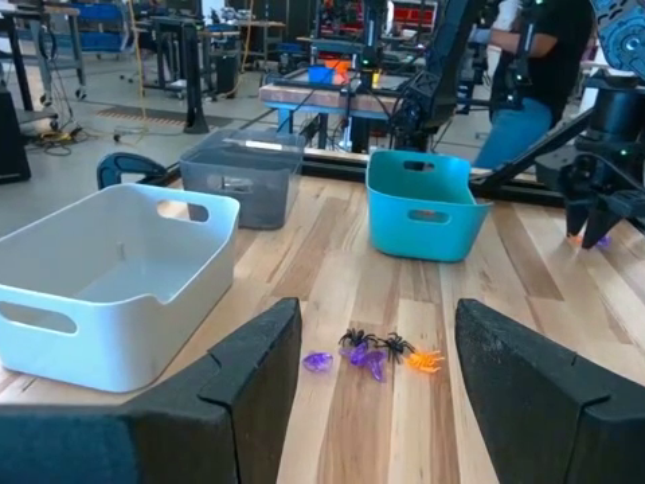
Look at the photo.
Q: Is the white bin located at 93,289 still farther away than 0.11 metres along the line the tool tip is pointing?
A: Yes.
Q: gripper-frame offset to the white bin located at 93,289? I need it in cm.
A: Move the gripper 24.5 centimetres left, 12.1 centimetres down and 27.0 centimetres forward.
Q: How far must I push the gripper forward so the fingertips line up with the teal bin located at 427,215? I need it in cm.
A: 39.6 centimetres ahead.
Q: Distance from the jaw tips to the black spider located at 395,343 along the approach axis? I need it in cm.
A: Around 22.6 centimetres forward.
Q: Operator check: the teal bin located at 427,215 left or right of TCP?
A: It's right for the teal bin located at 427,215.
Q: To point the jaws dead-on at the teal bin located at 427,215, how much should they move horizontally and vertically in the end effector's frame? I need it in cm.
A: The sideways and vertical offset from the gripper's axis to the teal bin located at 427,215 is 8.7 centimetres right and 8.5 centimetres down.
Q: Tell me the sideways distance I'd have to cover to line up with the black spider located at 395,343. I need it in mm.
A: That's 34 millimetres right.
